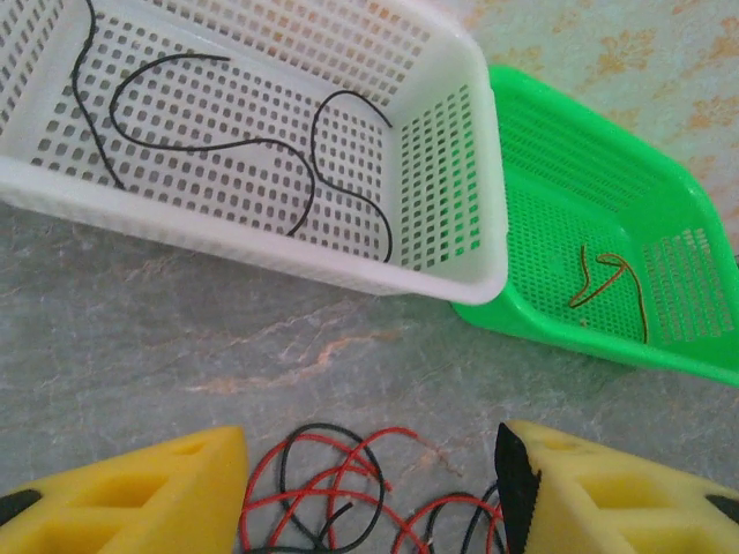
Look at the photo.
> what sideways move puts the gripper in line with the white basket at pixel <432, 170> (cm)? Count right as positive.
5
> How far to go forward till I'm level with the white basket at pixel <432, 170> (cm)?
32
